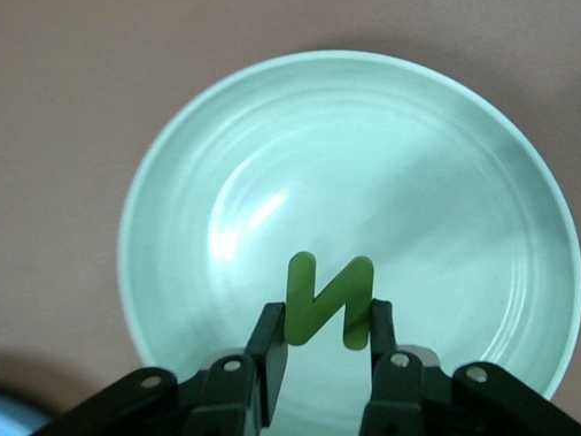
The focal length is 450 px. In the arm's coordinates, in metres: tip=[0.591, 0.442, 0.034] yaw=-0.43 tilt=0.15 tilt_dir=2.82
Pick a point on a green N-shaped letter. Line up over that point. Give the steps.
Green N-shaped letter: at (328, 301)
Where the gripper would land: (327, 323)
Gap right in the picture ≈ 0.003 m
Gap up in the picture ≈ 0.015 m
Picture right, in the arm's axes = (cos(yaw), sin(yaw)) = (cos(-0.43), sin(-0.43)) = (0.909, -0.417)
Picture up, in the arm's axes = (-sin(yaw), cos(yaw)) = (0.417, 0.909)
Move = gap right × picture right + gap up × picture up = 0.003 × (0.909, -0.417) + 0.015 × (0.417, 0.909) = (0.009, 0.012) m
Target = tip + move = (0.591, 0.442) + (0.009, 0.012) = (0.600, 0.454) m
Distance to move = √(0.009² + 0.012²) = 0.015 m
Already lined up (within 0.02 m)? 0.015 < 0.02, so yes
